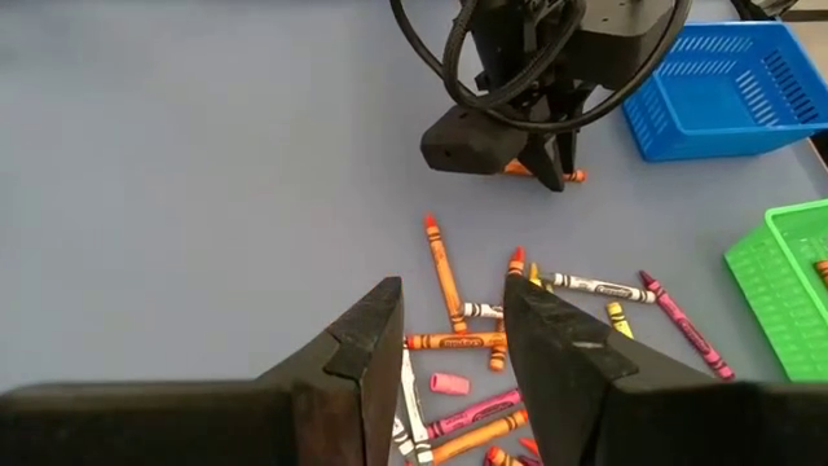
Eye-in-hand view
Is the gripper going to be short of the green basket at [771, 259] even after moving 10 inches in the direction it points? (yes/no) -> no
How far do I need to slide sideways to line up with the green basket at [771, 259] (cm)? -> 24.0 centimeters right, roughly.
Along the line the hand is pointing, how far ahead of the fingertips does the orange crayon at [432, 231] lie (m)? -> Estimated 0.195 meters.
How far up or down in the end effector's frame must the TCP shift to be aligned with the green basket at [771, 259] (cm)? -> Go 6.4 centimeters down.
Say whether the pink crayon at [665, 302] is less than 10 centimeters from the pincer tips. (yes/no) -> no
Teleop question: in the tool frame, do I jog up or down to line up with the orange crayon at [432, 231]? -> Move down.
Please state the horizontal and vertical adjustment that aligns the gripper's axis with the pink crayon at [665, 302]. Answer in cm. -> You'd move 17.7 centimeters right and 10.2 centimeters down.
